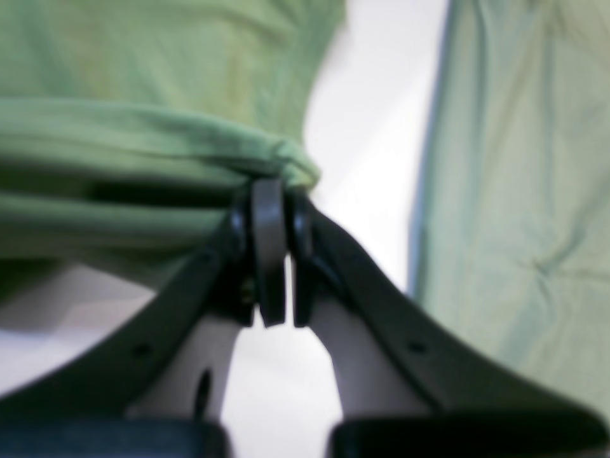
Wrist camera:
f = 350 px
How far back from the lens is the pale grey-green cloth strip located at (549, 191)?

Depth: 339 mm.

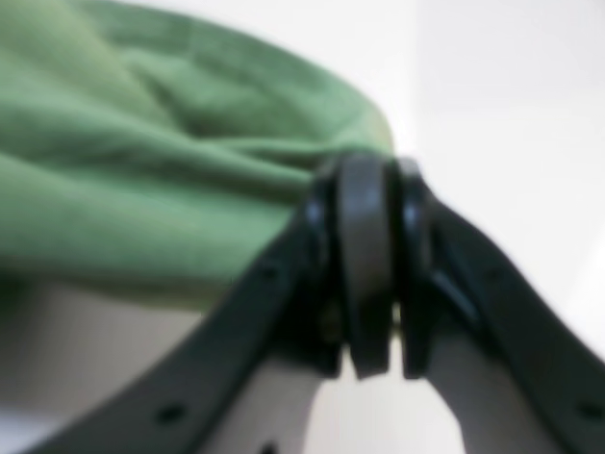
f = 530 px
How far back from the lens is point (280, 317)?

Depth: 78 mm.

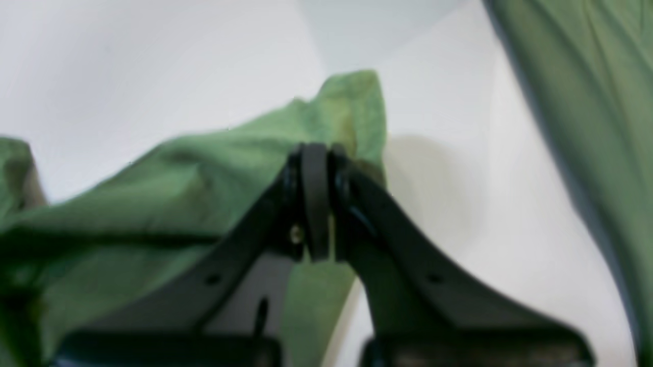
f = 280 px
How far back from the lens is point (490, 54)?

Depth: 243 mm.

